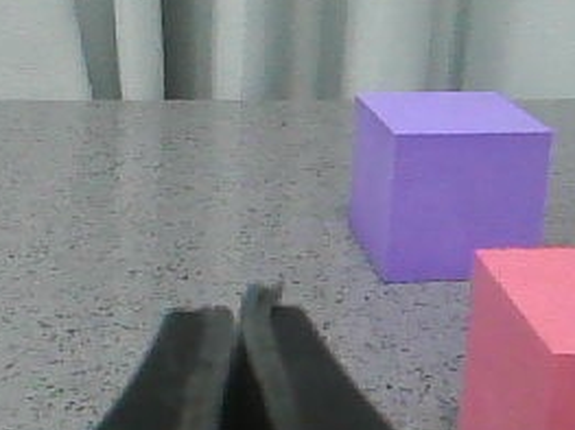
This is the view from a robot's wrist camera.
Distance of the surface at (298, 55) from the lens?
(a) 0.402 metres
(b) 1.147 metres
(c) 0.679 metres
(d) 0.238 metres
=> (c) 0.679 metres
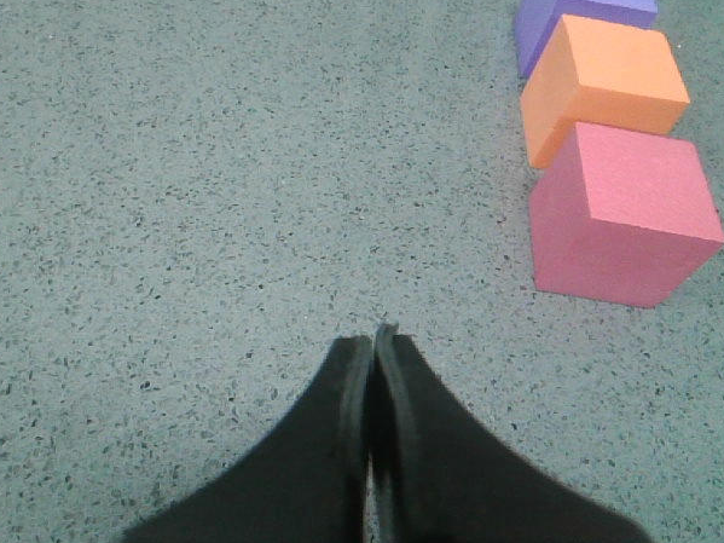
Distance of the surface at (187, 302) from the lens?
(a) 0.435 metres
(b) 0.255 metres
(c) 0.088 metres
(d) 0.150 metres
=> (b) 0.255 metres
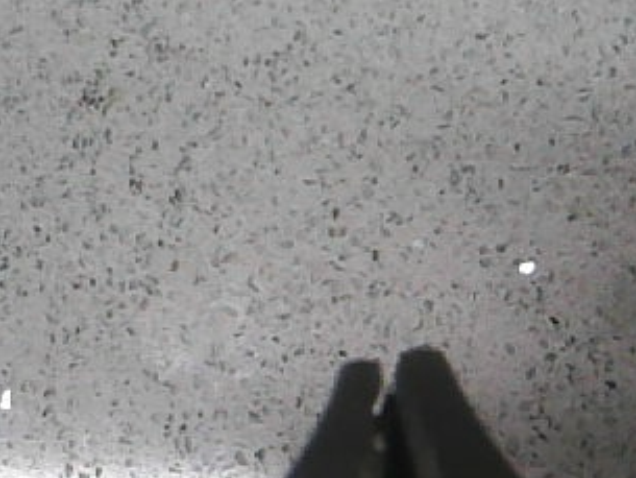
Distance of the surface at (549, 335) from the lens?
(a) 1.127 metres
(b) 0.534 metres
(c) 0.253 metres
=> (c) 0.253 metres
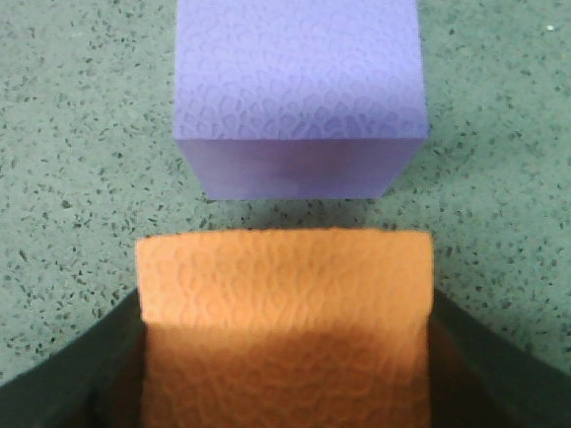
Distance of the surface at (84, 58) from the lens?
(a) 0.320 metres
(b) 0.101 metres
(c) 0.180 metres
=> (c) 0.180 metres
